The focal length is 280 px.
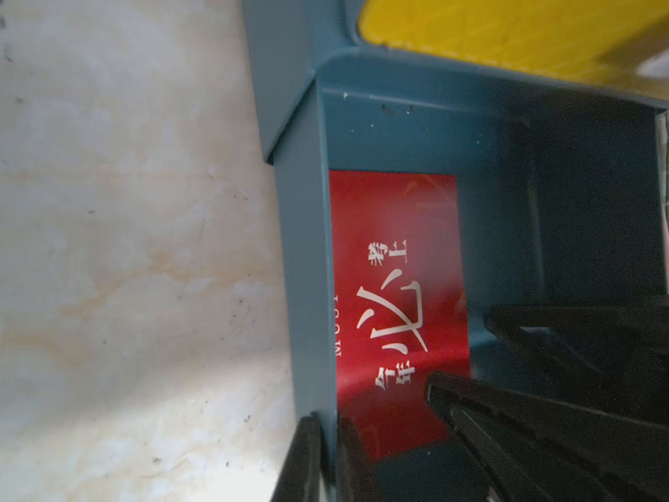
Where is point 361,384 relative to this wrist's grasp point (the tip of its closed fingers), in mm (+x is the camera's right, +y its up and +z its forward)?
(18, 0, 29)

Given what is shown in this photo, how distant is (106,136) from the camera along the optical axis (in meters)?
0.10

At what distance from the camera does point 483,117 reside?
0.16 metres

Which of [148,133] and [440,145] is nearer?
[148,133]

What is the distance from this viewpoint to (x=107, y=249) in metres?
0.10

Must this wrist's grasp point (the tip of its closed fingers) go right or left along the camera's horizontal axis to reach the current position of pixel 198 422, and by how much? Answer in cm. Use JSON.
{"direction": "left", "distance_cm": 5.0}

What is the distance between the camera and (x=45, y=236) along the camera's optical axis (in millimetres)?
90

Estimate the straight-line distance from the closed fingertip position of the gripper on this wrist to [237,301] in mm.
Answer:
56

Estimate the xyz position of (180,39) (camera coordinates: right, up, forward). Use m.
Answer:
(-0.062, 0.079, 0.112)

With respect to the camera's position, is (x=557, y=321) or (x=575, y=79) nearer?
(x=575, y=79)

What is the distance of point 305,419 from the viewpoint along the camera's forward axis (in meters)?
0.09

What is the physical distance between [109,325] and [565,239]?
229mm

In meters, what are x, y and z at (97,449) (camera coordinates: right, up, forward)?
(-0.086, -0.067, 0.093)

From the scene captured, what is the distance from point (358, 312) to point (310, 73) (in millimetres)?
87

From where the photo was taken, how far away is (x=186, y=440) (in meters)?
0.11

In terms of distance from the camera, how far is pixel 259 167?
125 mm

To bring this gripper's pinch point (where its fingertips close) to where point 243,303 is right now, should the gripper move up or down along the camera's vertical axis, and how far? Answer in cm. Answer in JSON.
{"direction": "up", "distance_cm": 3.3}

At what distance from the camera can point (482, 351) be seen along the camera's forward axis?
161 mm

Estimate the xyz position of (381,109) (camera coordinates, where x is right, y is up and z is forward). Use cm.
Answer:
(2.2, 6.2, 13.8)

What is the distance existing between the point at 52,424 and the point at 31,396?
0.01 meters

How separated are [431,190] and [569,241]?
0.09 m

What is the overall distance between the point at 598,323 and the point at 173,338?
0.573 ft

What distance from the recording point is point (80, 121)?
0.10 m

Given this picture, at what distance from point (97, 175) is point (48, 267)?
0.111ft

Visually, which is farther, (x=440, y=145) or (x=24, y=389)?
(x=440, y=145)
